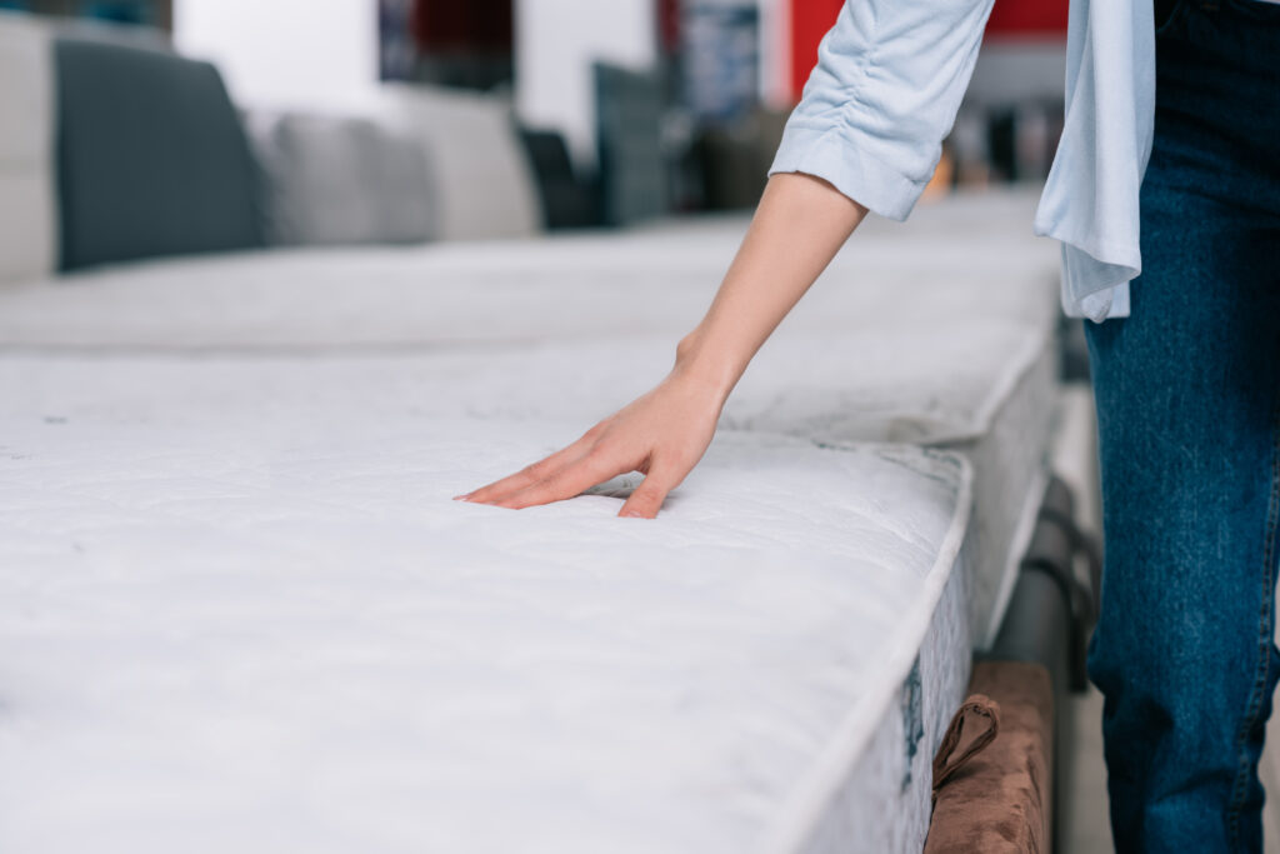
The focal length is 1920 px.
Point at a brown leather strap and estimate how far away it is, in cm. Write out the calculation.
Position in the image: (973, 739)
Opposite edges: (934, 795), (991, 699)
Apparent span = sqrt((991 - 934)^2 + (795 - 699)^2) = 112 px
Real span ≈ 9.0 cm
Distance from the camera = focal length * real span / apparent span = 1920 * 9.0 / 112 = 154.3 cm
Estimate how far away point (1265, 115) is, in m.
1.702
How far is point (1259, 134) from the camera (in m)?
1.710
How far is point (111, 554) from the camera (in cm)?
133.5
